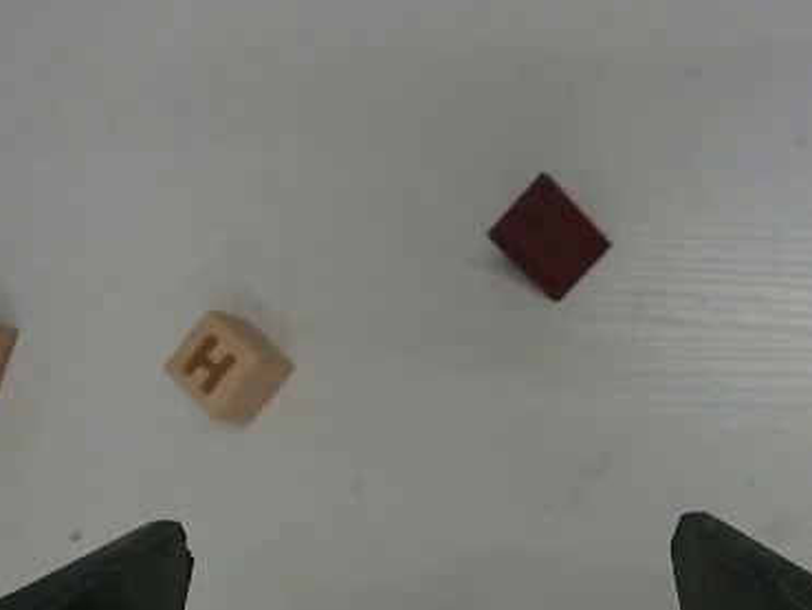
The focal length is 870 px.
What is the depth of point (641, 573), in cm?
31.0
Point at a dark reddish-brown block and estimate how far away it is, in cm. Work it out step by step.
Pixel: (544, 236)
Opposite edges: (518, 269), (577, 210)
Span in the image = √((577 − 518)² + (269 − 210)²) = 83 px
True span ≈ 2.9 cm
Distance = focal length × true span / span in the image = 870 × 2.9 / 83 = 30.4 cm
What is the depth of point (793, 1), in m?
0.305
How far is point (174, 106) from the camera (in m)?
0.364
